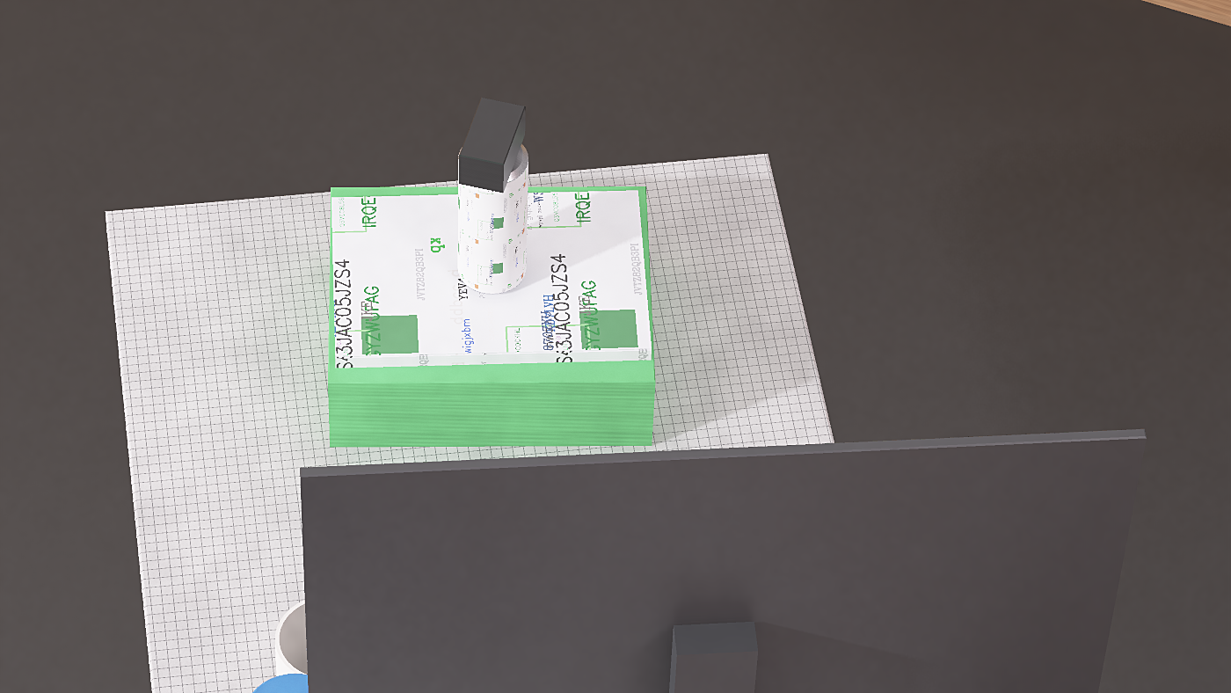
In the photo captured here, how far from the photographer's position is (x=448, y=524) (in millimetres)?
2908

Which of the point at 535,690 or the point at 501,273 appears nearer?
the point at 535,690

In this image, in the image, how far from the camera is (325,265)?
3585mm

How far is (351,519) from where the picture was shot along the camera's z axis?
289.5 centimetres

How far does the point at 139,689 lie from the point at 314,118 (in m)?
0.757

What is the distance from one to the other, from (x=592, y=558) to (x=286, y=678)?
1.023 ft

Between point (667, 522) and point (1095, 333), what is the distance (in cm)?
165.6

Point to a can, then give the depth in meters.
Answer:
[494, 232], 3.389 meters

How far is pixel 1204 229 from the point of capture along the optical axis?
4612mm

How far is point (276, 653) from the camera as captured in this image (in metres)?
3.228

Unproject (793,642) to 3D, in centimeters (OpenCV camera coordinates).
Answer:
(12.2, 20.2, 303.8)

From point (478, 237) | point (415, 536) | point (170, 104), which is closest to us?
point (415, 536)

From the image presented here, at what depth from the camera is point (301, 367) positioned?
138.36 inches

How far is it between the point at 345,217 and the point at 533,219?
148 millimetres

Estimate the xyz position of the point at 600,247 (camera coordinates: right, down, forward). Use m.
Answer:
(-0.012, -0.078, 3.484)

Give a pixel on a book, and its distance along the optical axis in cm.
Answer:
(457, 324), 342.8 cm

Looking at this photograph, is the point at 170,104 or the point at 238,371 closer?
the point at 238,371

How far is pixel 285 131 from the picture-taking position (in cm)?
466.2

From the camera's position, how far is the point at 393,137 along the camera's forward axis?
4.661 metres
